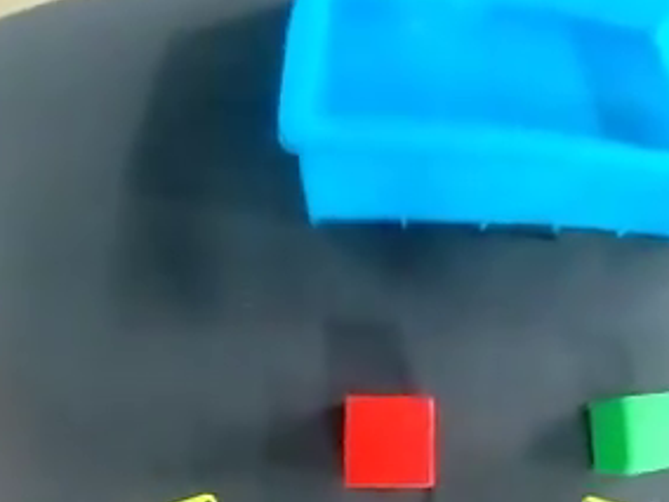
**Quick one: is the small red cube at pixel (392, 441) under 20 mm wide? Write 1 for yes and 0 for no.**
0

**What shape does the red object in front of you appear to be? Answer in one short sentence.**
It looks like a cube.

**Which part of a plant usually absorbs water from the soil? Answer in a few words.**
The roots

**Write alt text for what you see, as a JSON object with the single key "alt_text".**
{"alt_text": "A blue plastic container and two colored blocks on a dark surface, seen from a robot's gripper camera."}

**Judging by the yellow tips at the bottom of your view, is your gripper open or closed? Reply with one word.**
Open

